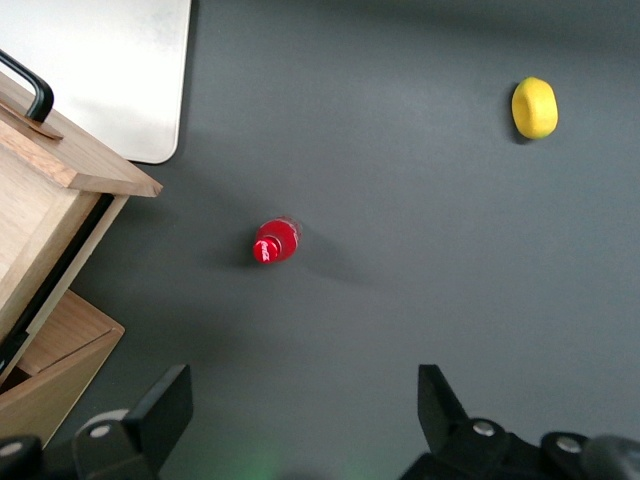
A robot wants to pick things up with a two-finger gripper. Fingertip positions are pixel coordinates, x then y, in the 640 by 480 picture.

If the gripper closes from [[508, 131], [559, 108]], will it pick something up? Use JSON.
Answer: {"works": true}

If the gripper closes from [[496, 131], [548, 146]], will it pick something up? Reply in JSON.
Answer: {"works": false, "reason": "slips"}

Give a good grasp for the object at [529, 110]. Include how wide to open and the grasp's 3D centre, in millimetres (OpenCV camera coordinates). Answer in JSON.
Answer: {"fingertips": [[503, 116], [559, 105]], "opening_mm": 81, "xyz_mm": [297, -185, 547]}

